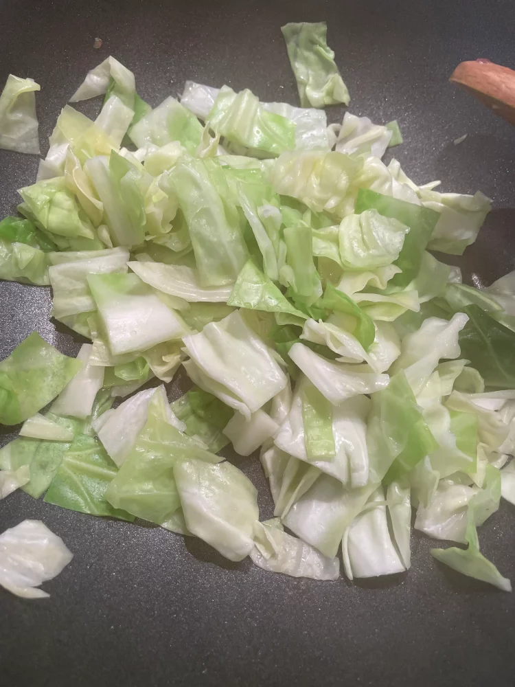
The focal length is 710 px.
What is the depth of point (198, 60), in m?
0.357
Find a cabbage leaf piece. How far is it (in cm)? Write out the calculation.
Location: (155, 468)
Edges: (139, 516), (167, 404)
Apparent size = sqrt((167 - 139)^2 + (516 - 404)^2) = 115 px
Physical size: about 4.7 cm
Depth = focal length * physical size / apparent size = 710 * 4.7 / 115 = 29.0 cm
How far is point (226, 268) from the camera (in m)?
0.298
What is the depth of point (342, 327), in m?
0.293
